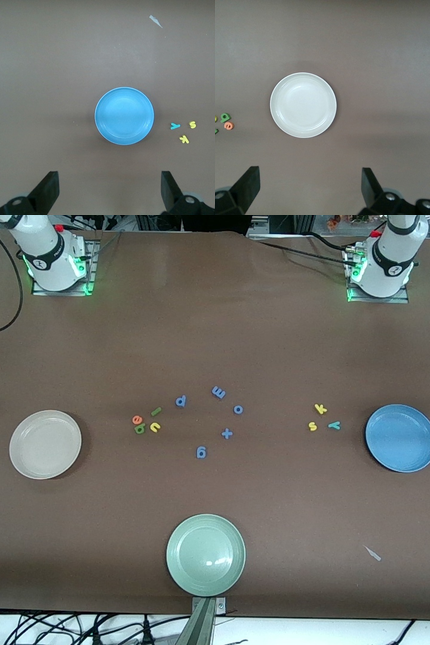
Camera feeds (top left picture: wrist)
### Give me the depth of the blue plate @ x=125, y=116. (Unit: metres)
0.600m

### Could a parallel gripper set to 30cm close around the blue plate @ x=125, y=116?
Yep

